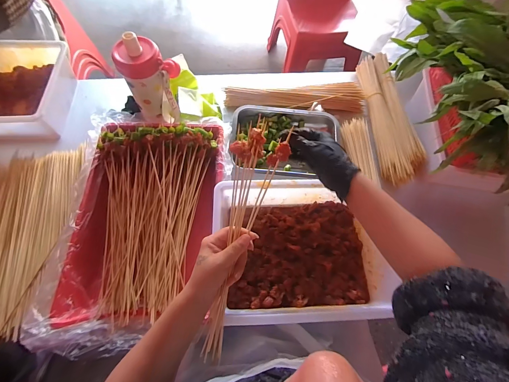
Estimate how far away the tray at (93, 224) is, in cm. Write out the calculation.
Edge pixels: (219, 126), (52, 327)
Actual span ≈ 48.2 cm
Span in the image = √((219 − 52)² + (327 − 126)²) = 261 px
Focal length ≈ 260 px
Depth = focal length × actual span ÷ span in the image = 260 × 48.2 ÷ 261 = 48.0 cm
